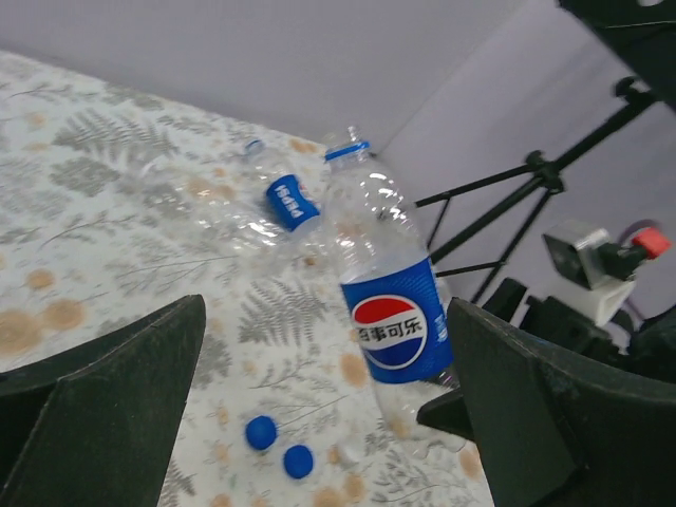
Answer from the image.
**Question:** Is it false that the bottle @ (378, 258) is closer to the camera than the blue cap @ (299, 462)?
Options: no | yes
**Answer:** no

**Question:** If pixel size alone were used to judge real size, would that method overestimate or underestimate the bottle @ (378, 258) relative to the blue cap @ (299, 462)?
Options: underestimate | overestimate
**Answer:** overestimate

